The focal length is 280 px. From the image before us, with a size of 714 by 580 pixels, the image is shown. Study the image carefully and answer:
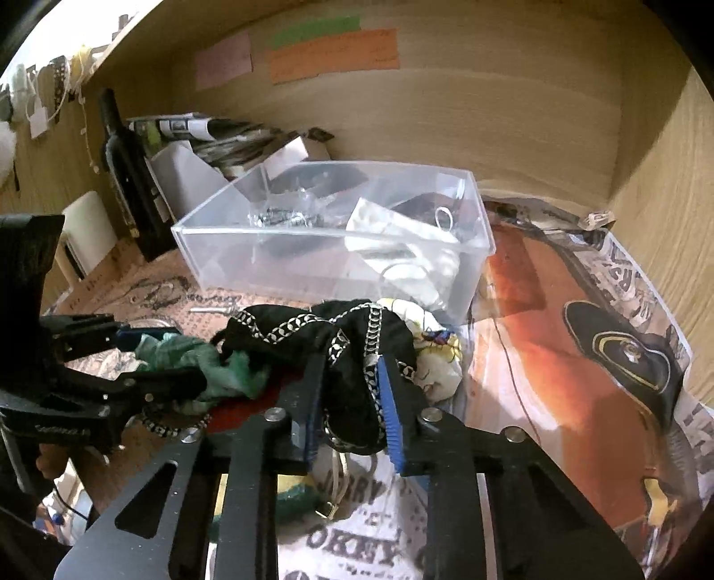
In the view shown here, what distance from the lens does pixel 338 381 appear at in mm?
113

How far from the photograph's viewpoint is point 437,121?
29.8 centimetres

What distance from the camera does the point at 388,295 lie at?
19.9 centimetres

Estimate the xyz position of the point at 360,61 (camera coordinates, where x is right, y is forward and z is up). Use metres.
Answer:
(0.015, 0.272, 0.317)

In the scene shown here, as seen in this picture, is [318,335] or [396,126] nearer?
[318,335]

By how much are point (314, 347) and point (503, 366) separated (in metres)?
0.12

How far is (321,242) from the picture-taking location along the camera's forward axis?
0.18m

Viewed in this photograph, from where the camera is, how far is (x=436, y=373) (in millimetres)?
146

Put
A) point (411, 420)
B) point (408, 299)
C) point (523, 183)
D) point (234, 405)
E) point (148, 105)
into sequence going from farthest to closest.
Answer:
point (148, 105) → point (523, 183) → point (408, 299) → point (234, 405) → point (411, 420)

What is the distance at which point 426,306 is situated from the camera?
0.20m

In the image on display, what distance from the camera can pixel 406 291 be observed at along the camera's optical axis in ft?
0.63

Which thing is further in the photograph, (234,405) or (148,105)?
(148,105)

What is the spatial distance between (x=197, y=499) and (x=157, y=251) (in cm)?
39.9

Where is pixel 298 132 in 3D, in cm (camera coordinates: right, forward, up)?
(-8.2, 37.8, 26.0)

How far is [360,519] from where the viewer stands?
0.325 ft

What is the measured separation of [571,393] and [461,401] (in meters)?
0.08

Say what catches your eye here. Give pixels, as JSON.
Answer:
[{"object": "dark bottle", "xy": [125, 169]}, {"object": "clear plastic box", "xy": [268, 250]}]

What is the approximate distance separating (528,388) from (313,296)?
17.4 cm
